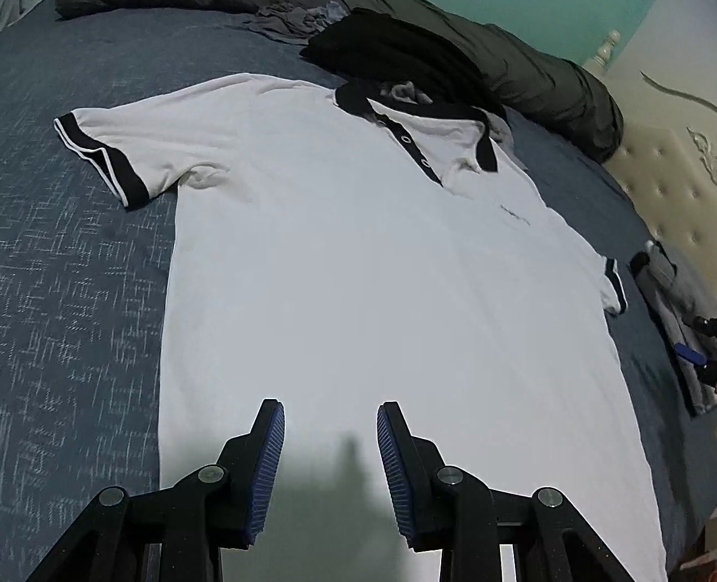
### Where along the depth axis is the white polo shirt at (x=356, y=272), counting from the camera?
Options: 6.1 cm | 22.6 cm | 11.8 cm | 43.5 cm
22.6 cm

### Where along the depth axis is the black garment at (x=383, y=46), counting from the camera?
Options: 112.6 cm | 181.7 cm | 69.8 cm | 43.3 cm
43.3 cm

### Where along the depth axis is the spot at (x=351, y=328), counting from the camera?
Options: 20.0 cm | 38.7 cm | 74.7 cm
20.0 cm

